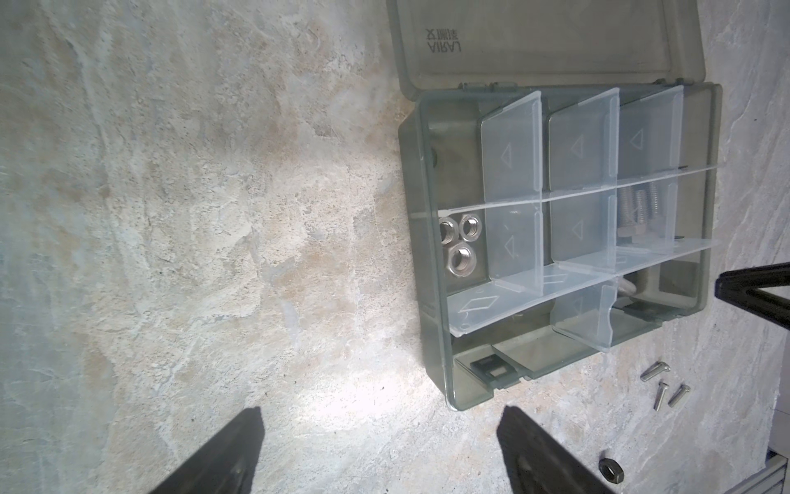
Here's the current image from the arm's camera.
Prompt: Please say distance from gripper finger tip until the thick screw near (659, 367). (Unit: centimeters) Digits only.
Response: 45.0

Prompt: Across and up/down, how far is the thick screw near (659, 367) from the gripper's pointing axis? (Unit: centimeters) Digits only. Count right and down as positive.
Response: [36.1, 18.5]

